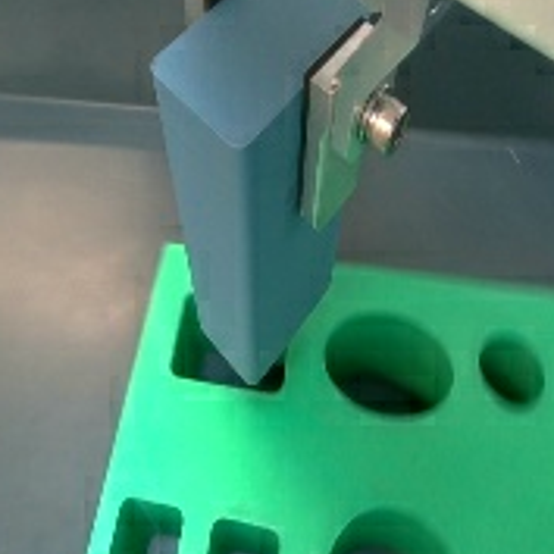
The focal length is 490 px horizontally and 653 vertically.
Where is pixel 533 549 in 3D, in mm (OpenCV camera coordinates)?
(97, 77, 192)

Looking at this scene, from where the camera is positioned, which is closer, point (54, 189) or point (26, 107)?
point (54, 189)

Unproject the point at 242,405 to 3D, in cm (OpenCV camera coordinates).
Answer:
(-1.5, 4.3, 21.8)

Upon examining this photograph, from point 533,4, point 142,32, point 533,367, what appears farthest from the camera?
point 142,32

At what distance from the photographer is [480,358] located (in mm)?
233

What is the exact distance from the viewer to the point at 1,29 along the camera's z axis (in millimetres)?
355

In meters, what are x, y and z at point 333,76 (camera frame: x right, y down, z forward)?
(0.013, -0.035, 0.111)

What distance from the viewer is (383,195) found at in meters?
0.330

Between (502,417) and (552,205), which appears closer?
(502,417)

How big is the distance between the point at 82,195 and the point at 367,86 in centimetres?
27.8

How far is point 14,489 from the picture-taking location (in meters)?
0.255

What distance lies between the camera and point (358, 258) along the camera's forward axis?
0.310 meters

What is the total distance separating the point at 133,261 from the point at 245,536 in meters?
0.159

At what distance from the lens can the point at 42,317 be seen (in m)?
0.299

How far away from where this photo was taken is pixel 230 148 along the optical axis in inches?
4.33

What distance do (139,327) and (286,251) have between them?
0.171 m

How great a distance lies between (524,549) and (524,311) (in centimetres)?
8.0

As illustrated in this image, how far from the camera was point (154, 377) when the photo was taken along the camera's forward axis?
0.226 meters

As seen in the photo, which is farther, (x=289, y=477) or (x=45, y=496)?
(x=45, y=496)

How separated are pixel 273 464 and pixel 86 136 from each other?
0.837 feet

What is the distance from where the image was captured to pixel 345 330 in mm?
239

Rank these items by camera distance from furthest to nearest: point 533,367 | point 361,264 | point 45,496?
point 361,264
point 45,496
point 533,367

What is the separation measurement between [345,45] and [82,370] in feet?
0.747
